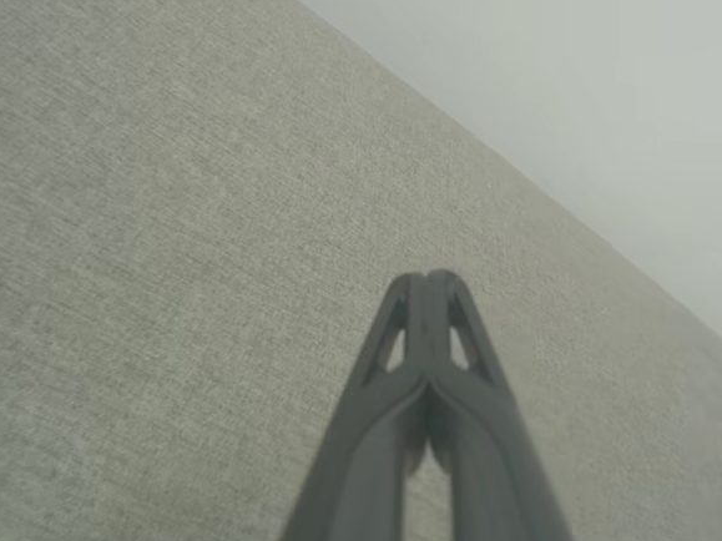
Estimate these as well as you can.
[request] Give me the depth of pixel [87, 34].
[reply] 10.2 inches.
[request] Say how far pixel [87, 34] is from pixel [245, 74].
[reply] 2.9 inches.
[request] What's the straight distance from pixel [76, 185] over to pixel [225, 404]?
[reply] 3.5 inches.
